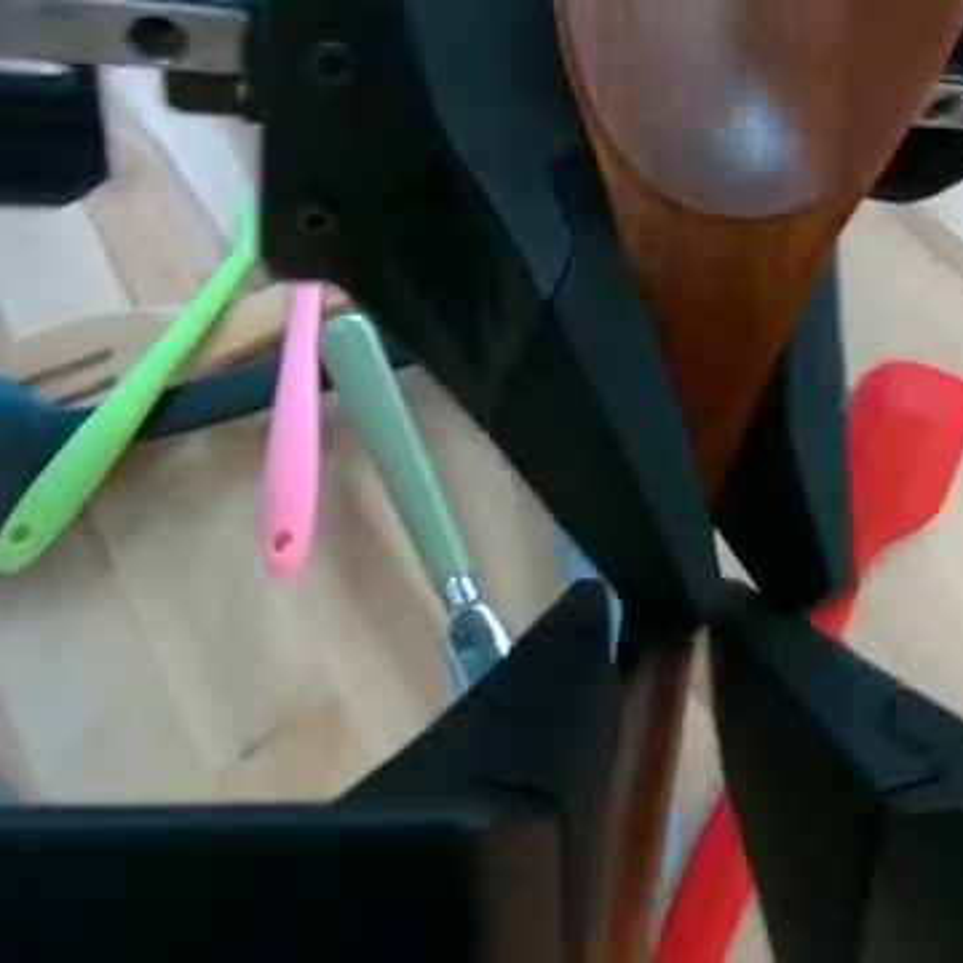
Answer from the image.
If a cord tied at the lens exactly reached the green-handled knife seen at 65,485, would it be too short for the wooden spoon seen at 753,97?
No

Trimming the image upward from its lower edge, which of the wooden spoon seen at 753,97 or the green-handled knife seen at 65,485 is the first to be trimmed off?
The green-handled knife

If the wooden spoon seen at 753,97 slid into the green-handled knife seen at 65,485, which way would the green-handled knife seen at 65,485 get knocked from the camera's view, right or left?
Left

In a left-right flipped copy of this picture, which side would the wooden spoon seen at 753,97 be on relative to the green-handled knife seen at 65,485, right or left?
Left

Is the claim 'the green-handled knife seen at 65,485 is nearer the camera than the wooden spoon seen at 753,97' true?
No

